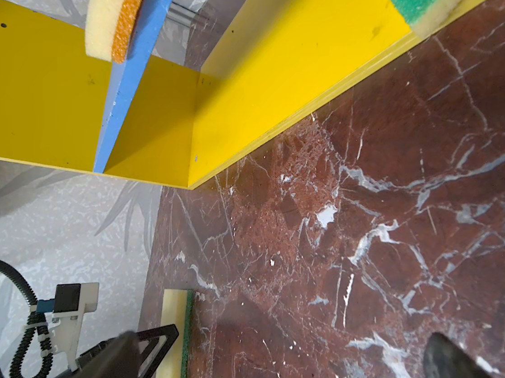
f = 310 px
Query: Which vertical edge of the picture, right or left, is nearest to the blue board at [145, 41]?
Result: Left.
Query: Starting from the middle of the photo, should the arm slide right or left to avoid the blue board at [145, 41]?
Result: Right.
